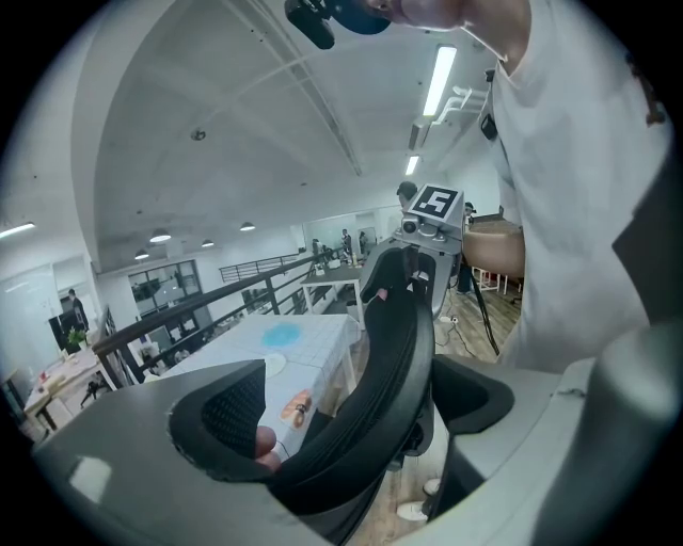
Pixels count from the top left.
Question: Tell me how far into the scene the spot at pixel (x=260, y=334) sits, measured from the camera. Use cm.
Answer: It's 101.8 cm away.

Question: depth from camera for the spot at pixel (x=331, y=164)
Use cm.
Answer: The spot at pixel (x=331, y=164) sits about 469.6 cm away.

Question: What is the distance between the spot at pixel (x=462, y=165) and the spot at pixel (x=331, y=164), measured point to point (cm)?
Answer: It comes to 424.0 cm.

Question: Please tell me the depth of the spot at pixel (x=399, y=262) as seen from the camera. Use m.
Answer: The spot at pixel (x=399, y=262) sits about 0.251 m away.

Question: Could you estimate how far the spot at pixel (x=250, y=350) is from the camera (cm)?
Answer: Roughly 84.5 cm.

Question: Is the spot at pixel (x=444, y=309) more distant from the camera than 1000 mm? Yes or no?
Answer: Yes.

